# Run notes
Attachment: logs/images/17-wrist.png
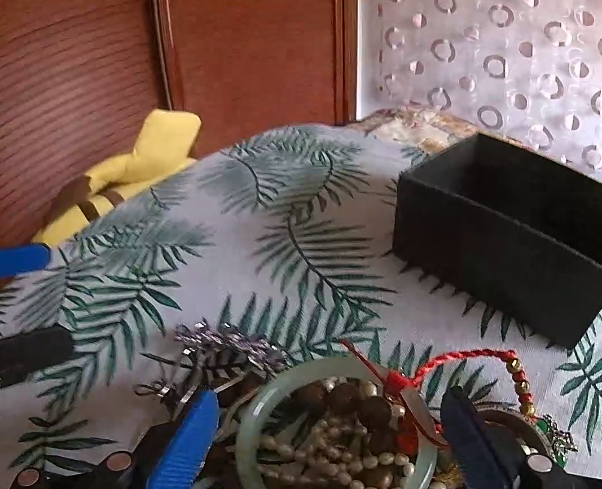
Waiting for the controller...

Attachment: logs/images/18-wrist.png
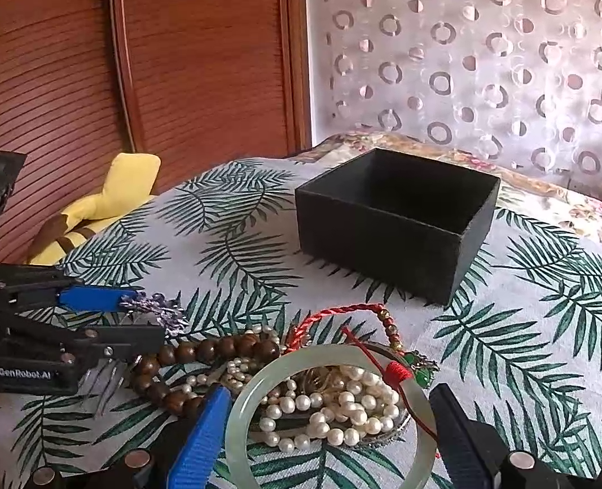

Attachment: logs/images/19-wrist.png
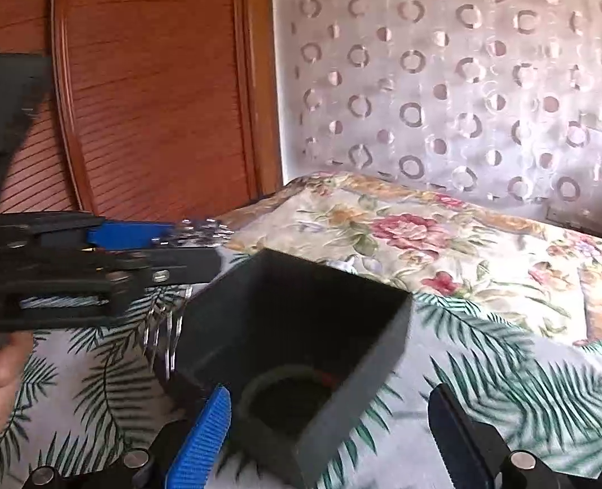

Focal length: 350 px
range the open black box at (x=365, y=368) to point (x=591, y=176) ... 77.8 inches
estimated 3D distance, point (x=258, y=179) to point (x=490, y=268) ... 38.3 inches
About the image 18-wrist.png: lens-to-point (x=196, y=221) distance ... 14.2 inches
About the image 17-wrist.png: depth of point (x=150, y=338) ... 7.0 inches
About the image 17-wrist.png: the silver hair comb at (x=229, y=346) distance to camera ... 6.6 inches
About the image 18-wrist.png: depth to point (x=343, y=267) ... 10.4 inches
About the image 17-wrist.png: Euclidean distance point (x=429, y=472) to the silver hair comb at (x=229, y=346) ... 4.5 inches
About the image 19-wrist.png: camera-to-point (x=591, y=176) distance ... 53.5 inches
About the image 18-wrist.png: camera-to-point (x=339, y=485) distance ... 5.0 inches
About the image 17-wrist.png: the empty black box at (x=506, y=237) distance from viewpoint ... 5.8 inches
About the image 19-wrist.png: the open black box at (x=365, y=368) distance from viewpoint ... 6.6 inches
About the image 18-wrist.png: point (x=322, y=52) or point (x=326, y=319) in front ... point (x=326, y=319)
